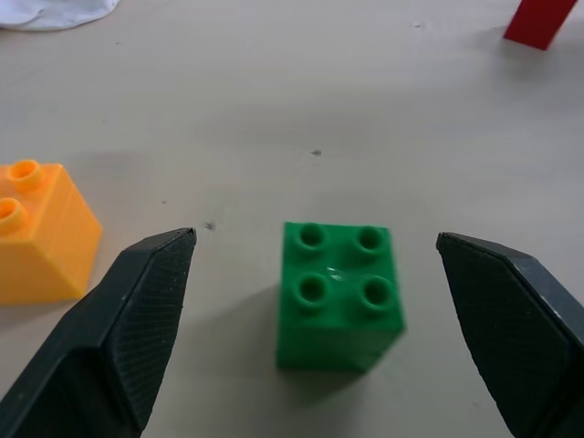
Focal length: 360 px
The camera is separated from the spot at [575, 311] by 6.2 centimeters.
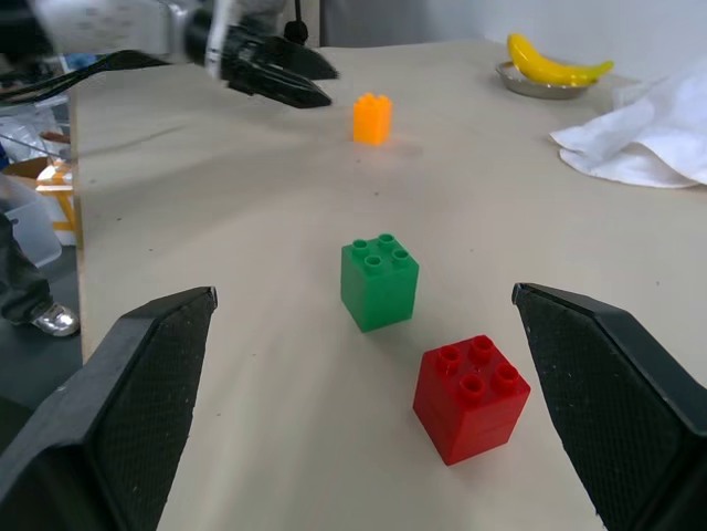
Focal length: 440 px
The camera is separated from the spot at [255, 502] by 16.2 centimeters.
